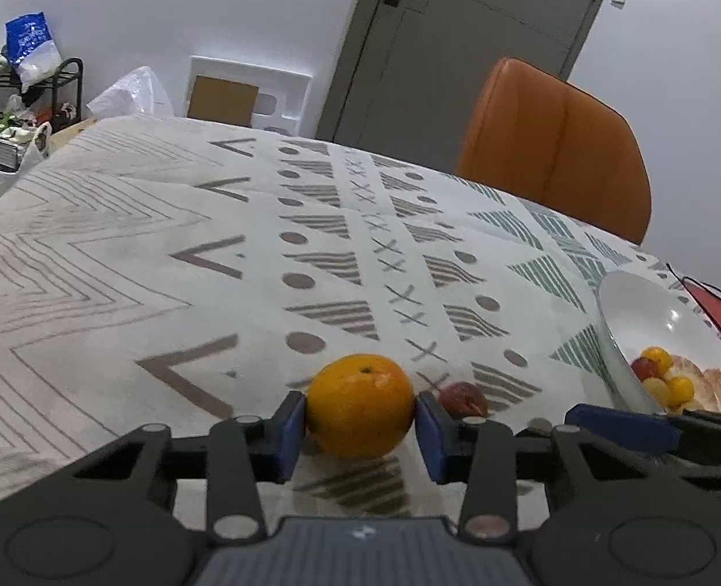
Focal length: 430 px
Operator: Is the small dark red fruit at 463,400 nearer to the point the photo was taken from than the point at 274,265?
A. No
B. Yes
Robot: B
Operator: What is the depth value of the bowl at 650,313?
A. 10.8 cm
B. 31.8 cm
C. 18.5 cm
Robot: B
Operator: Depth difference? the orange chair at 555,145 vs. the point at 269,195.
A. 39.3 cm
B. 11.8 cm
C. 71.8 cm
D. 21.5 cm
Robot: A
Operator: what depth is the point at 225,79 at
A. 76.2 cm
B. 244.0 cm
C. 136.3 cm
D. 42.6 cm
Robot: C
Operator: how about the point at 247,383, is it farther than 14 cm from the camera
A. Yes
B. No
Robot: A
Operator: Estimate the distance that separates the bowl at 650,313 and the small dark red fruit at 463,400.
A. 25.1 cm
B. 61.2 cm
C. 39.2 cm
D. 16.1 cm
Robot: A
